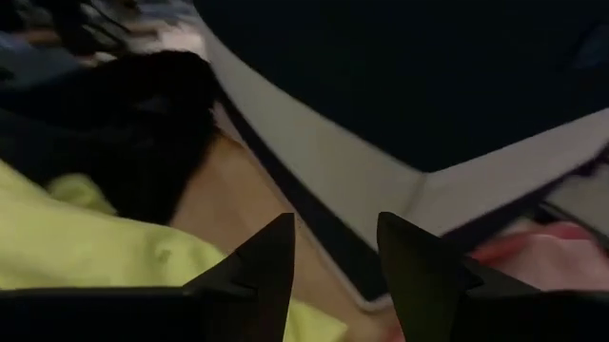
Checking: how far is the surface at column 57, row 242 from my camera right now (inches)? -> 7 inches
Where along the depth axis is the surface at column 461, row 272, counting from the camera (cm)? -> 6 centimetres
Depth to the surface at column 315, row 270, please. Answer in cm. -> 26 centimetres
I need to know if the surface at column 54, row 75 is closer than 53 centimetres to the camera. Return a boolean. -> true
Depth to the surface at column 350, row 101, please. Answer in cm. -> 14 centimetres
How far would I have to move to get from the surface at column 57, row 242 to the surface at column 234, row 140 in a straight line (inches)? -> 9 inches
